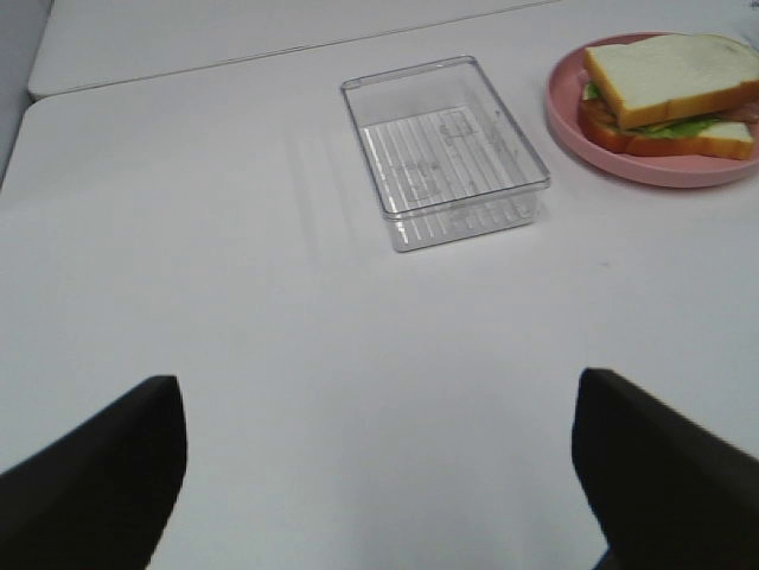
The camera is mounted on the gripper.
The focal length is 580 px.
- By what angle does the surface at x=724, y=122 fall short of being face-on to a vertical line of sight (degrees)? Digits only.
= 8
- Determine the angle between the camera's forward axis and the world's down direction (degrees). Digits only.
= 38
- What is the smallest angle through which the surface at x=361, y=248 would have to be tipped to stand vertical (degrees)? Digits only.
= 90
